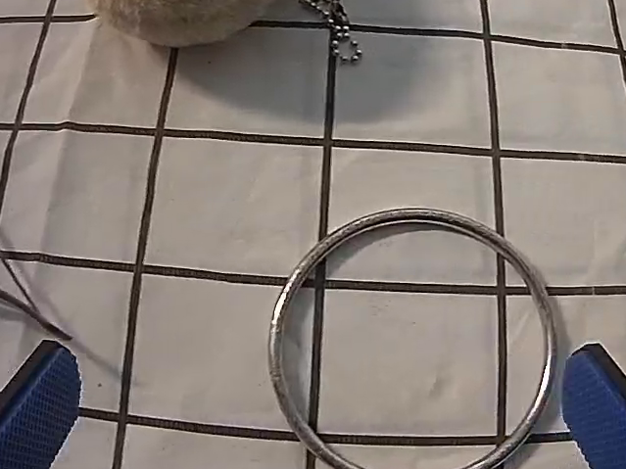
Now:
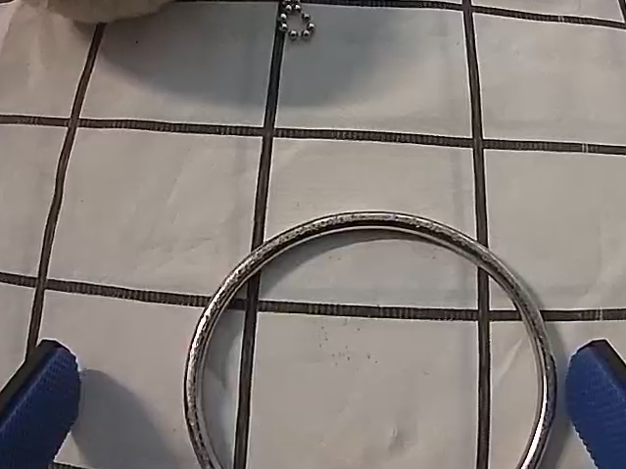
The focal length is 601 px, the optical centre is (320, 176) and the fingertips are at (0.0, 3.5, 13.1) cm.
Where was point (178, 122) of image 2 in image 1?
[252, 133]
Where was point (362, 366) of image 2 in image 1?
[408, 330]
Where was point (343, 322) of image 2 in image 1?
[392, 296]
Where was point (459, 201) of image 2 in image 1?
[482, 200]
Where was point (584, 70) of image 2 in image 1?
[582, 91]
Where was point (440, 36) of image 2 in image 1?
[465, 62]
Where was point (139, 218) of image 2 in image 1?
[224, 214]
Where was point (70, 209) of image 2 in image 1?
[162, 206]
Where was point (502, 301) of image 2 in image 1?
[515, 279]
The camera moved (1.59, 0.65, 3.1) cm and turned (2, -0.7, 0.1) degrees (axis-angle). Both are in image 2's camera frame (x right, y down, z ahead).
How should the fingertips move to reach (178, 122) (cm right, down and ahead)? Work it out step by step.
In image 1: (252, 133)
Lens distortion: small
Corrected for the turn = (252, 133) rotated by (-2, 0.7, -0.1) degrees = (259, 154)
Parallax in x = 259 - 178 = 81 px
Pixels from centre = 259 - 320 = -61 px
Depth = (focal length * move right - pixels from centre * move ahead) / parallax = (601 * 1.59 - (-61) * 3.1) / 81 = (955.59 - (-189.1)) / 81 = 1144.69 / 81 = 14.1 cm
Right of the camera = (x - centre x) * depth / focal length = (178 - 320) * 14.1 / 601 = -3.3 cm
Down from the camera = (y - centre y) * depth / focal length = (122 - 176) * 14.1 / 601 = -1.3 cm
From the fingertips = (right, down, depth) - fingertips = (-3.3, -1.3, 14.1) - (0.0, 3.5, 13.1) = (-3.3, -4.8, 1.0) cm
Would the fingertips close on that exact spot? no
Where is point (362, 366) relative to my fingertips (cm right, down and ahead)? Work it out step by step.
In image 1: (408, 330)
Lens distortion: small
Corrected for the turn = (408, 330) rotated by (-2, 0.7, -0.1) degrees = (417, 353)
Parallax in x = 417 - 362 = 55 px
Pixels from centre = 417 - 320 = 97 px
Depth = (focal length * move right - pixels from centre * move ahead) / parallax = (601 * 1.59 - 97 * 3.1) / 55 = (955.59 - 300.7) / 55 = 654.89 / 55 = 11.9 cm
Right of the camera = (x - centre x) * depth / focal length = (362 - 320) * 11.9 / 601 = 0.8 cm
Down from the camera = (y - centre y) * depth / focal length = (366 - 176) * 11.9 / 601 = 3.8 cm
From the fingertips = (right, down, depth) - fingertips = (0.8, 3.8, 11.9) - (0.0, 3.5, 13.1) = (0.8, 0.3, -1.2) cm
Would the fingertips close on that exact spot? yes
